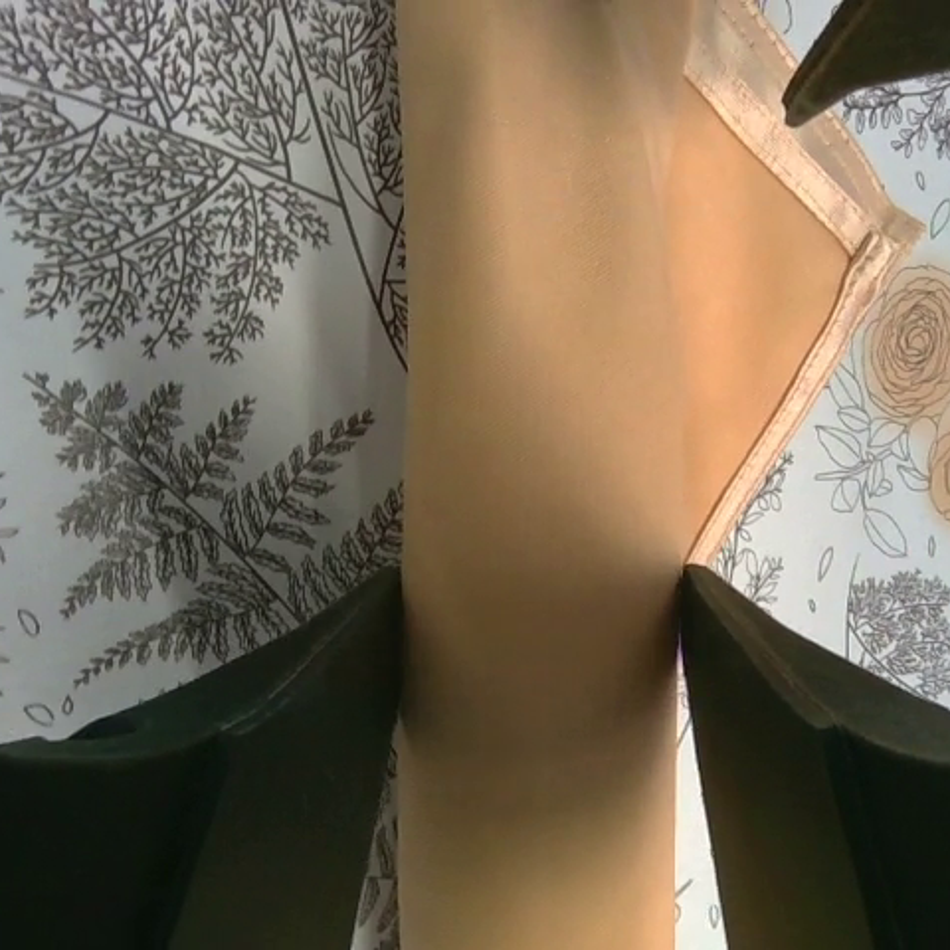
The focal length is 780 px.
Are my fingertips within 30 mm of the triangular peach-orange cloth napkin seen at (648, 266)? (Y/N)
N
